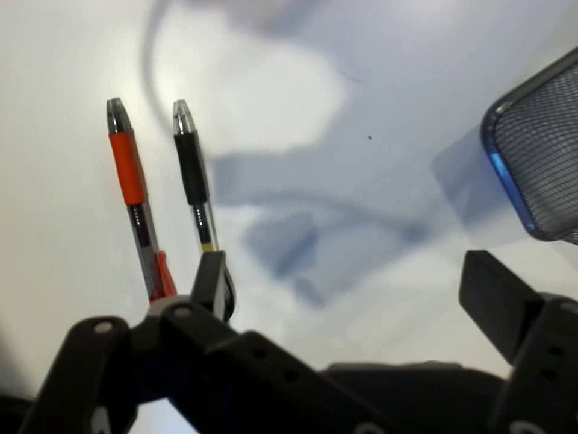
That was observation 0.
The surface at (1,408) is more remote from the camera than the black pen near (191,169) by 0.039 m.
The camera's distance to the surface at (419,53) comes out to 0.235 m.
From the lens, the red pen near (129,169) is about 0.230 m away.
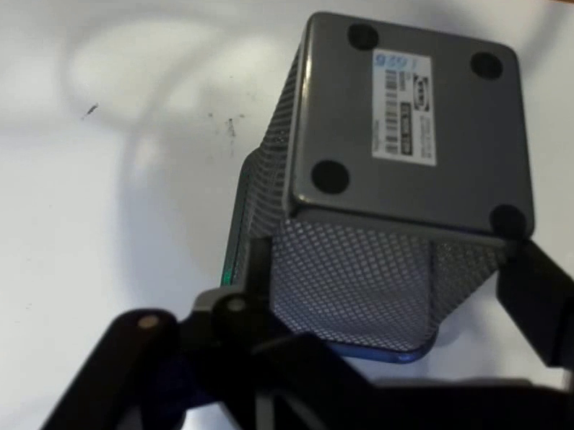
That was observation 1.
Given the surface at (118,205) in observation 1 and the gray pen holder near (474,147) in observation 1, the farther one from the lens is the surface at (118,205) in observation 1.
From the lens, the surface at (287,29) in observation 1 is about 0.282 m away.
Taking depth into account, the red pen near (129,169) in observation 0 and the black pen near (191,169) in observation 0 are 0.033 m apart.
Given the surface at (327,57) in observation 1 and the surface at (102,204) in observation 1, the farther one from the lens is the surface at (102,204) in observation 1.
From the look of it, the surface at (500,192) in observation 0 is 0.269 m from the camera.
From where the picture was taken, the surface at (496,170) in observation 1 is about 0.139 m away.
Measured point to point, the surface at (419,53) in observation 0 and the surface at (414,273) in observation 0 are 0.129 m apart.
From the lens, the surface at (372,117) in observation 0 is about 0.244 m away.
